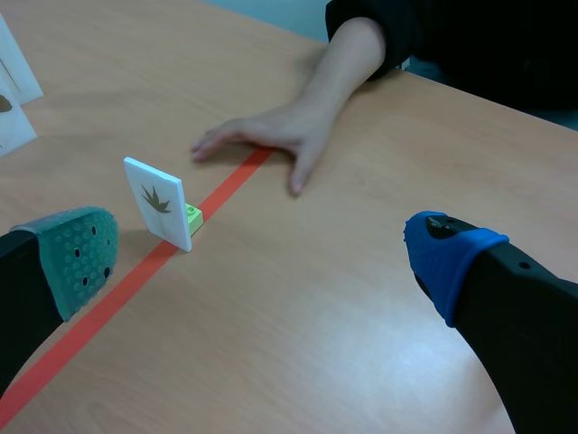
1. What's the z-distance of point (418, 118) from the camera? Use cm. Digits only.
51.0
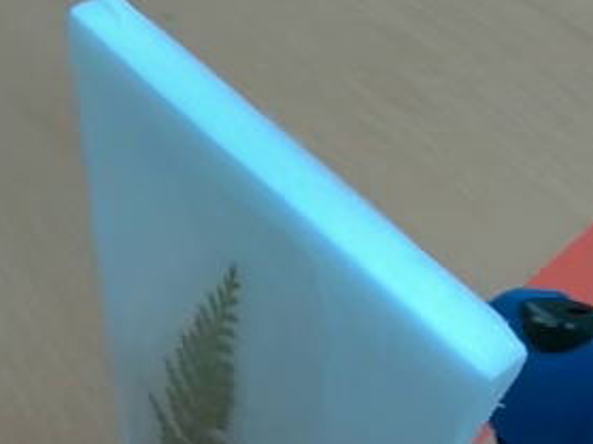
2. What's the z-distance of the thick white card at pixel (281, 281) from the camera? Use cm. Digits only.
7.9
